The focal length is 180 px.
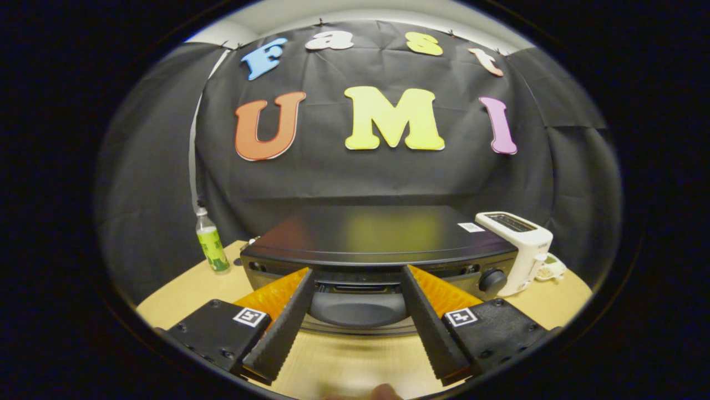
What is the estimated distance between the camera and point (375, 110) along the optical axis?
0.55 meters

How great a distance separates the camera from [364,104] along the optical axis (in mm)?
544

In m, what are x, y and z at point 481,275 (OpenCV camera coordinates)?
(0.134, 0.086, 0.153)

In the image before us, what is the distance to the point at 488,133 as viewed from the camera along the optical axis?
51.9 centimetres

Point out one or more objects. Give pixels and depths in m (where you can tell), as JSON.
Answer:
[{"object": "black toaster oven", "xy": [378, 236], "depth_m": 0.210}, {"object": "wooden table", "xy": [183, 294]}, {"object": "control knob", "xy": [492, 279], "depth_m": 0.147}, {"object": "green-labelled bottle", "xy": [212, 245], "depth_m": 0.320}, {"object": "white pop-up toaster", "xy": [531, 250]}, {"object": "small white dish", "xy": [550, 270]}]

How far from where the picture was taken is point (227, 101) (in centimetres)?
50.5

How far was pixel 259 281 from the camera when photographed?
16.5 centimetres

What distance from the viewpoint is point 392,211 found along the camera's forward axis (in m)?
0.31

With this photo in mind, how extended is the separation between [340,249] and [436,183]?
0.49m

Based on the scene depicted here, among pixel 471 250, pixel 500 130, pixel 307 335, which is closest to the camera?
pixel 471 250

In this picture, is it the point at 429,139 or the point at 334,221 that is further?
the point at 429,139

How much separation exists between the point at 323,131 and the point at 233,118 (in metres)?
0.42

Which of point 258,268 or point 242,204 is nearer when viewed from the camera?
point 258,268

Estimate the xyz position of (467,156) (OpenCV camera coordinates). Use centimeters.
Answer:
(38.7, -20.9, 54.1)

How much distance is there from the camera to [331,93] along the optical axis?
1.764 feet

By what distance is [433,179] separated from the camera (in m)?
0.56

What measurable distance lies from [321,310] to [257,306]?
0.166ft

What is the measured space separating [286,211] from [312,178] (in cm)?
15.4
